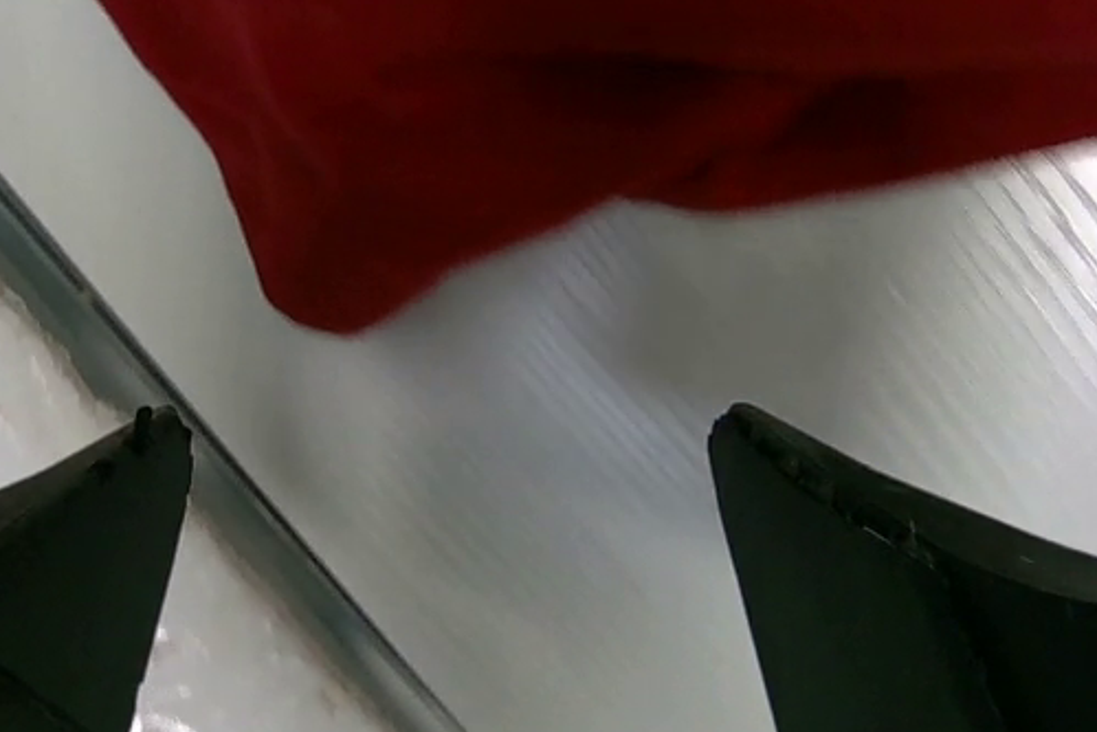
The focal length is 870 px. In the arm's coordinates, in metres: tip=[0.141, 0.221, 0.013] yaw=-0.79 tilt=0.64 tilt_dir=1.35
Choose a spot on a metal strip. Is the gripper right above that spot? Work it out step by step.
Metal strip: pixel (78, 330)
Spot straight below the gripper: (499, 369)
Offset right in the image ≈ -0.107 m
Offset up in the image ≈ -0.005 m, after correcting for the viewing angle (in raw pixels, the point is above the landing spot)
Image right, in the arm's axes = (cos(yaw), sin(yaw)) = (cos(-0.79), sin(-0.79)) = (0.704, -0.710)
Image up, in the arm's axes = (-sin(yaw), cos(yaw)) = (0.710, 0.704)
Move = offset right × image right + offset up × image up = -0.107 × (0.704, -0.710) + (-0.005) × (0.710, 0.704) = (-0.079, 0.072) m
New position = tip + move = (0.141, 0.221) + (-0.079, 0.072) = (0.062, 0.293) m
Distance to move = √((-0.079)² + 0.072²) = 0.107 m
Lined up (within 0.02 m)? 0.107 ≥ 0.02, so no
